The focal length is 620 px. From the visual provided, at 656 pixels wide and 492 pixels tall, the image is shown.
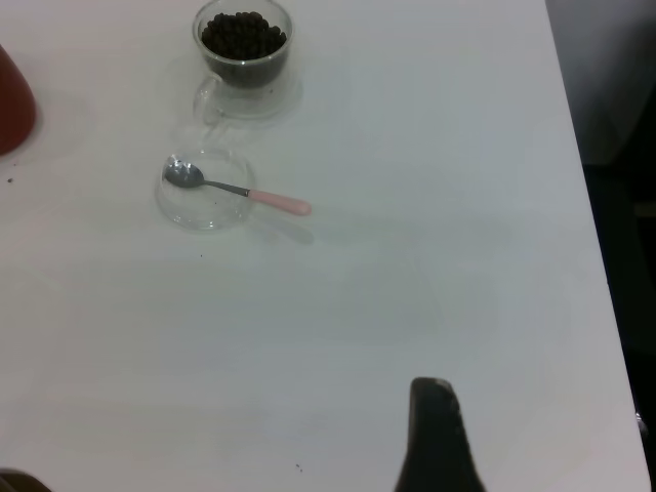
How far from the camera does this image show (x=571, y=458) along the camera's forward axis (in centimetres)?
44.6

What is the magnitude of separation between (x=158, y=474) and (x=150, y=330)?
10.6 centimetres

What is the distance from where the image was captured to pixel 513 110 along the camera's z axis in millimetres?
599

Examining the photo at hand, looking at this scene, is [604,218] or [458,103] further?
[604,218]

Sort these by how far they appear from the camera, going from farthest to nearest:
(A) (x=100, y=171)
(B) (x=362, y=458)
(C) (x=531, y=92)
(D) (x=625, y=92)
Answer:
(D) (x=625, y=92)
(C) (x=531, y=92)
(A) (x=100, y=171)
(B) (x=362, y=458)

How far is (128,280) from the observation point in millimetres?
497

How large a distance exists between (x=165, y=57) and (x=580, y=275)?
43.1 cm

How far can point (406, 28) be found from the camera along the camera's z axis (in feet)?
2.119

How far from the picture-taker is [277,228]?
0.527m

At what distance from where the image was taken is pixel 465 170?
56.3 centimetres

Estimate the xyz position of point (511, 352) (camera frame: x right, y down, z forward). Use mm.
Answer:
(146, 77, 483)

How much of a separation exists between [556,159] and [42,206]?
1.483 ft

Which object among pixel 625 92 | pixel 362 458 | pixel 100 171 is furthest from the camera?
pixel 625 92

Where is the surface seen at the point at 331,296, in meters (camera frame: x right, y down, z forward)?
(0.007, 0.036, 0.498)

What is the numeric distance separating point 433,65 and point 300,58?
131mm

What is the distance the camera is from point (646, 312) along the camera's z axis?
2.463 ft

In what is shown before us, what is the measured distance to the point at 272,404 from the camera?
455 mm

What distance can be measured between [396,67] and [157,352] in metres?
0.358

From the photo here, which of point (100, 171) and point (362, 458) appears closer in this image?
point (362, 458)

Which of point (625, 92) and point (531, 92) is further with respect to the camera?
point (625, 92)

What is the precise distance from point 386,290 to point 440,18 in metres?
0.321

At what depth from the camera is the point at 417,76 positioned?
61.5cm

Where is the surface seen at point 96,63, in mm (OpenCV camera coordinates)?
(-217, -182, 605)
